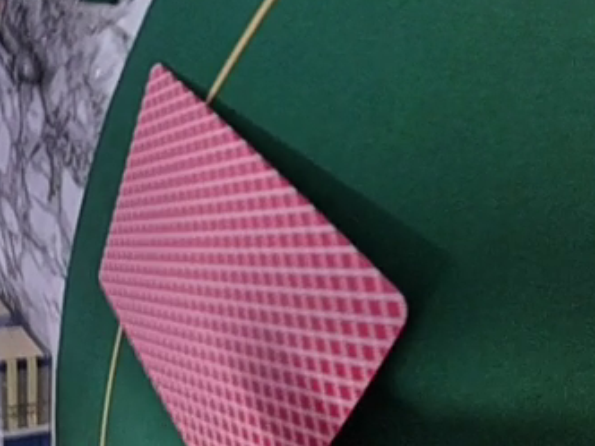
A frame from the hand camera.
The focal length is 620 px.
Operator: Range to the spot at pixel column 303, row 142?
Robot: approx. 10.3 centimeters
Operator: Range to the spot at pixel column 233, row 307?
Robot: approx. 11.6 centimeters
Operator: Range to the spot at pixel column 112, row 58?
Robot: approx. 15.9 centimeters
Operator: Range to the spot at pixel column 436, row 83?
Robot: approx. 8.3 centimeters
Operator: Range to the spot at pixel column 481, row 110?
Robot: approx. 7.8 centimeters
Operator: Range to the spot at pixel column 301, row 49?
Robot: approx. 10.2 centimeters
